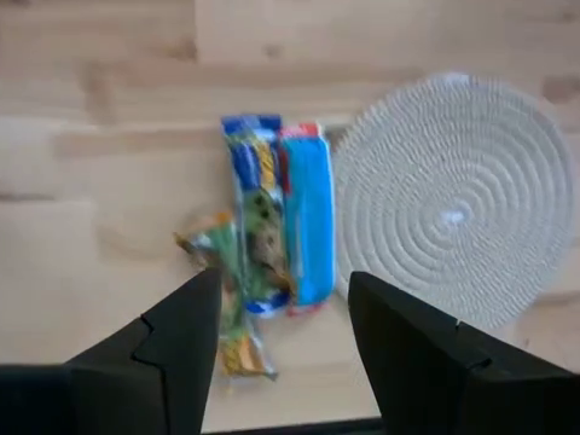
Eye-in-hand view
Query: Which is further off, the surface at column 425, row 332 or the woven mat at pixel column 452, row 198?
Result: The woven mat at pixel column 452, row 198.
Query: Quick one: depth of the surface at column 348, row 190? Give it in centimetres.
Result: Approx. 28.6 cm.
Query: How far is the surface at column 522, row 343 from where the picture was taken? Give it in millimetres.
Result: Approx. 356 mm.
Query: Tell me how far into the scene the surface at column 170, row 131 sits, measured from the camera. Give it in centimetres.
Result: Approx. 25.9 cm.
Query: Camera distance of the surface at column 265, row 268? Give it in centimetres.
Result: Approx. 26.8 cm.
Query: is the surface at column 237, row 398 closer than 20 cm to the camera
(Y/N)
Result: N.
